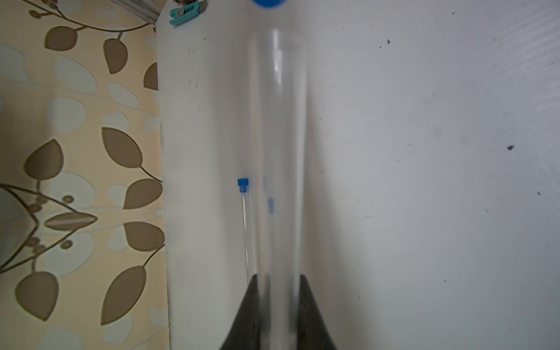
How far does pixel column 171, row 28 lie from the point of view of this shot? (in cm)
In camera coordinates, pixel column 171, row 28 has a depth of 52.7 centimetres.

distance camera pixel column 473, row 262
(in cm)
Pixel column 473, row 262 lies at roughly 14.4 centimetres from the camera.

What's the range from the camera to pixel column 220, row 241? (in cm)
From the lens, pixel column 220, row 241 is about 35.0 centimetres away.

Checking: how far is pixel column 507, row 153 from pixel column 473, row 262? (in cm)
As the crow flies, pixel column 507, row 153 to pixel column 473, row 262 is 7.7 centimetres.

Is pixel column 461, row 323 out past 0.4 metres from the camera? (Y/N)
N

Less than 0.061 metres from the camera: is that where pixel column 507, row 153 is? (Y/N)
N

